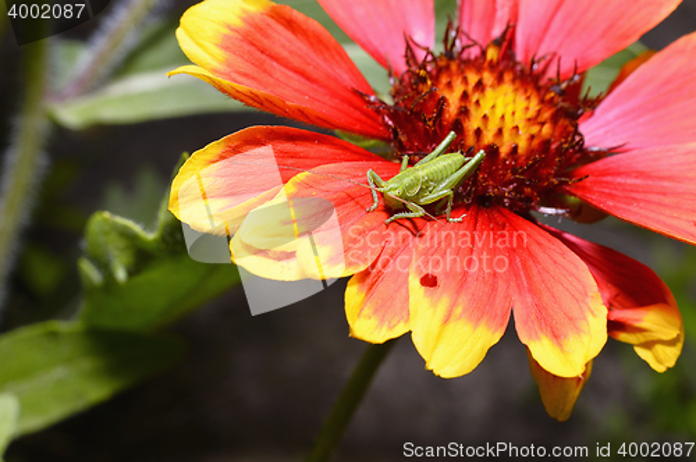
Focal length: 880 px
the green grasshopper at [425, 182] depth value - 9.6 centimeters
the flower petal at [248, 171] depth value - 9.2 centimeters
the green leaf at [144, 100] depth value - 15.0 centimeters
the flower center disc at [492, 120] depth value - 11.0 centimeters
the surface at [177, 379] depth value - 17.5 centimeters
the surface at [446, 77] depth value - 11.4 centimeters
